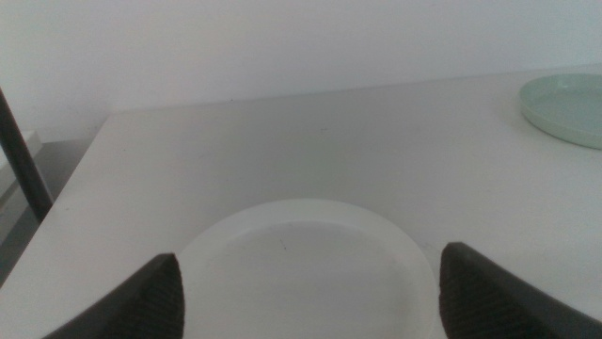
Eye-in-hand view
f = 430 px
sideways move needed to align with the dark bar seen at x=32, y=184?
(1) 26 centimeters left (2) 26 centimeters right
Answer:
1
